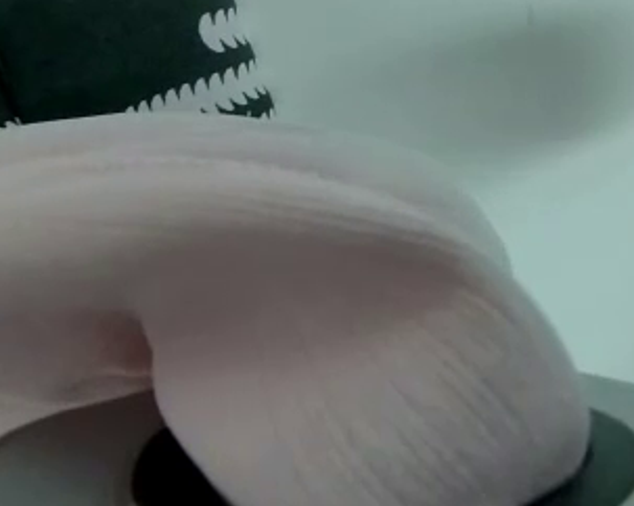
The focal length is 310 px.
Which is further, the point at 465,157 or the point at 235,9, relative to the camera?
the point at 465,157

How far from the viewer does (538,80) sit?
33.2 centimetres

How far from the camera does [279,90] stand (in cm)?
39.3

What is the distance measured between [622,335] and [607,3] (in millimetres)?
1136

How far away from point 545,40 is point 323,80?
0.314 meters

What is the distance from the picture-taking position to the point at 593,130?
0.366m

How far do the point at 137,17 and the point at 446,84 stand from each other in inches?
15.34

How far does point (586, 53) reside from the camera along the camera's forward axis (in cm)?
28.8

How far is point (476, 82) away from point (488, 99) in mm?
34

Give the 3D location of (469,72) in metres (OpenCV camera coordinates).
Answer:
(0.197, -0.242, 0.343)

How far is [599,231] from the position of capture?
50.7 centimetres

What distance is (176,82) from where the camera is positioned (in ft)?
1.086

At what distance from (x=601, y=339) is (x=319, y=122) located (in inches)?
46.08

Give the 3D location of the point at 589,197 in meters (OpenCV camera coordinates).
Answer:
(0.513, -0.093, 0.454)

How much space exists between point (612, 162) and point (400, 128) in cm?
41.2

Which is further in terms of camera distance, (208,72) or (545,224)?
(545,224)

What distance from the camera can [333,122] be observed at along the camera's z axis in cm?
41.6

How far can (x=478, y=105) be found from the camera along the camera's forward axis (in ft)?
1.224

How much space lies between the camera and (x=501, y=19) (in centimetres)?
28.8

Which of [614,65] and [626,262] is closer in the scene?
[614,65]

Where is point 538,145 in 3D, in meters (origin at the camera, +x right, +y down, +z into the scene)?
(0.348, -0.167, 0.400)
